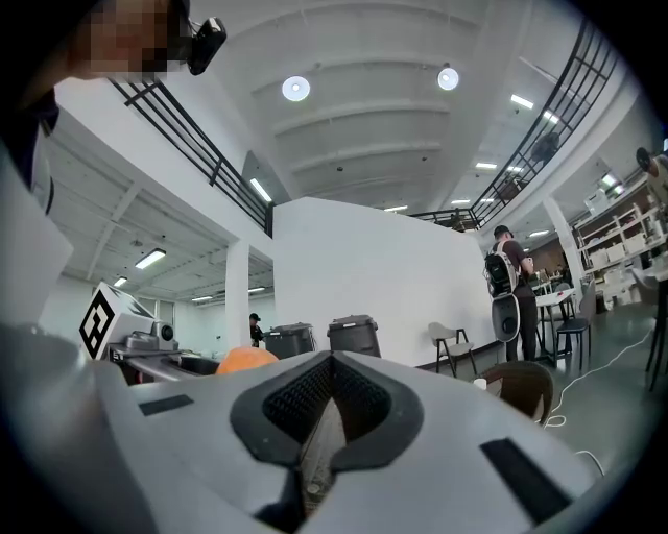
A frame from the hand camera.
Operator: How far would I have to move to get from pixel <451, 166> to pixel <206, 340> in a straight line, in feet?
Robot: 36.1 feet
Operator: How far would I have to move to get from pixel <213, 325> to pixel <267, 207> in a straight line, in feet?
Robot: 16.3 feet
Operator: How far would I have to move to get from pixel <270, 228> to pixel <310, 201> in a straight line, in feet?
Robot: 3.2 feet
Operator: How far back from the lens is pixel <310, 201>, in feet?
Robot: 9.7 feet
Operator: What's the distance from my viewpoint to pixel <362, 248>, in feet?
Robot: 8.5 feet
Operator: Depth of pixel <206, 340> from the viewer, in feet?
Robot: 15.7 feet
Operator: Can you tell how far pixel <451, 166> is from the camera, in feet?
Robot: 13.4 feet
